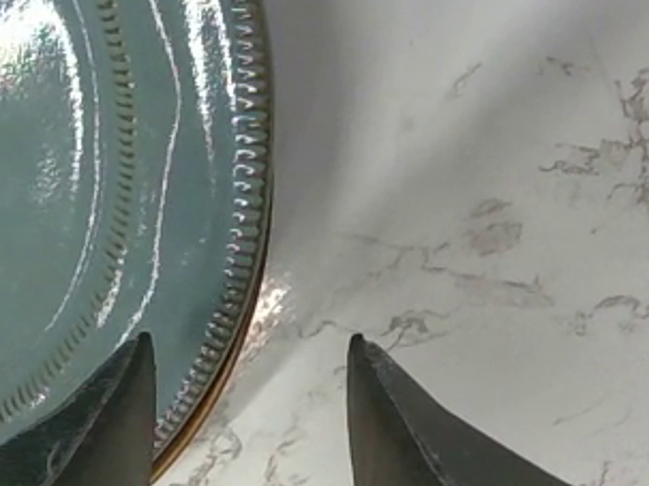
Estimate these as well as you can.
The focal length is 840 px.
Operator: Looking at this photo, what's the depth of the spot at pixel (x=251, y=46), in centimeters?
Robot: 16.3
Operator: Find the distance between the spot at pixel (x=339, y=116) and the camera. Use centimeters.
Robot: 18.6
Operator: distance from camera to the spot at pixel (x=18, y=208), in centimeters?
Robot: 17.8
Operator: Checking: how far is the spot at pixel (x=365, y=367) from my camera right now, in centimeters?
Robot: 13.1
